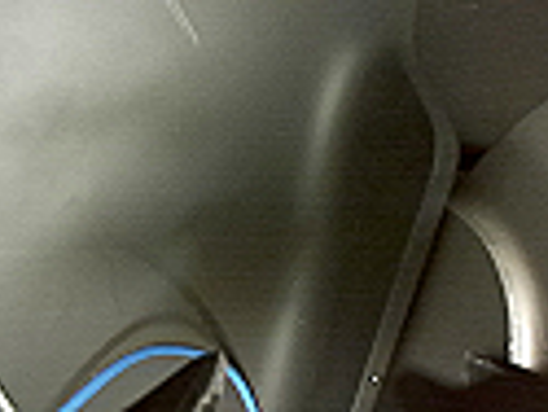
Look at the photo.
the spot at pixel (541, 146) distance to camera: 13.2 centimeters
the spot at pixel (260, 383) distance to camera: 19.2 centimeters
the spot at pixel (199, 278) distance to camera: 17.3 centimeters
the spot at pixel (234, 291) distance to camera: 17.9 centimeters
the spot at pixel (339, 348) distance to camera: 17.1 centimeters
